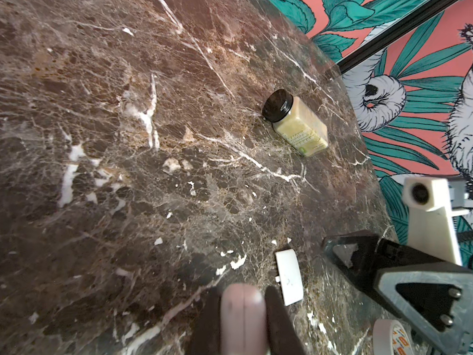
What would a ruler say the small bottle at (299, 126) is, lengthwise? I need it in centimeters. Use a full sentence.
The actual length of the small bottle at (299, 126) is close to 10.8 centimeters.

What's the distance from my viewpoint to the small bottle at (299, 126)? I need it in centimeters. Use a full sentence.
From the viewpoint of this photo, the small bottle at (299, 126) is 31.3 centimeters away.

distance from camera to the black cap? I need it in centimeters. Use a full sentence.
The black cap lies at roughly 30.4 centimeters from the camera.

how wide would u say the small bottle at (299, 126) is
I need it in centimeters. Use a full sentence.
The estimated width of the small bottle at (299, 126) is 5.5 centimeters.

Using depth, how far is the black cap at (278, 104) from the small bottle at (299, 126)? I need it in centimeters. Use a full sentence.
The distance from the black cap at (278, 104) to the small bottle at (299, 126) is 4.0 centimeters.

